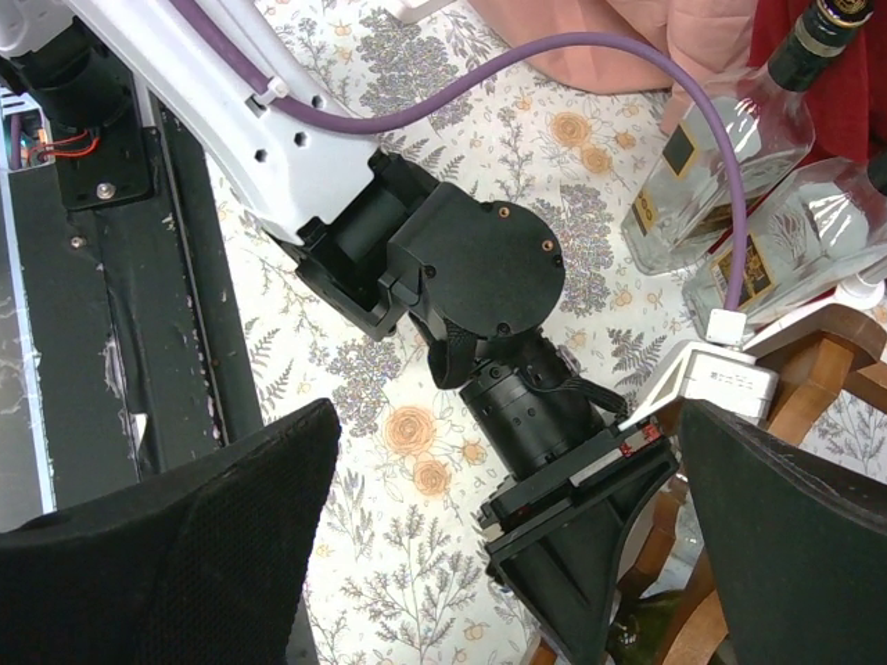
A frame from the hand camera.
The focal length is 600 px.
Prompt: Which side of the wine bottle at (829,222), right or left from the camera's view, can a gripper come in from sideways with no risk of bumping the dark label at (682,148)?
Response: right

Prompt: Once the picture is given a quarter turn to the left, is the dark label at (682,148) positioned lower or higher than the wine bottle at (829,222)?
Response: lower

